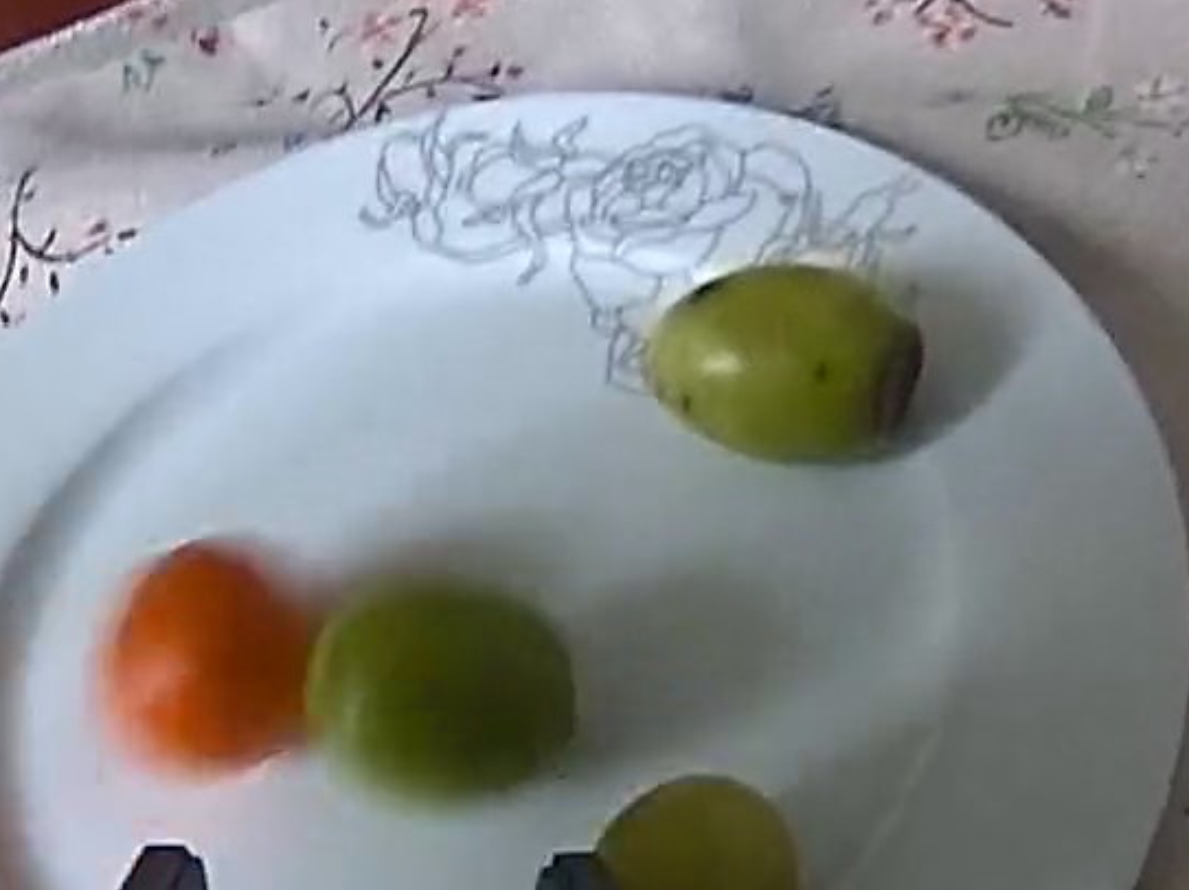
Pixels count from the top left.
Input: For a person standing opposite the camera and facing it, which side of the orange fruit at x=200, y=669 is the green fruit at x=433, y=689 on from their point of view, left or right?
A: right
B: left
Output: B
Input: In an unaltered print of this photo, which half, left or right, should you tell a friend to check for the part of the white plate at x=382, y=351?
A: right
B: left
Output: B
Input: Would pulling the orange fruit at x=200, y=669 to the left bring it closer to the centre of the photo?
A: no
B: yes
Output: A
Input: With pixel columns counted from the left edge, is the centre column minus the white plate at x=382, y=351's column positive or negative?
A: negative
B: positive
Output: B
